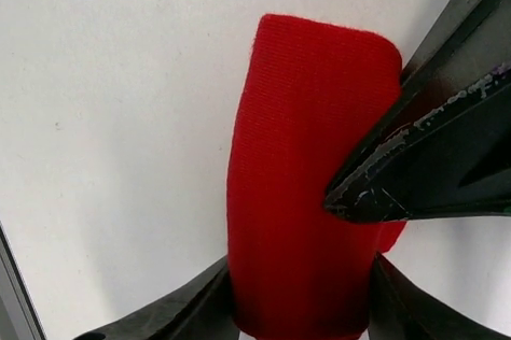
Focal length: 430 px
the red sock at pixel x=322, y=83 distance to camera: 10.9 cm
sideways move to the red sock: 0.6 cm to the right
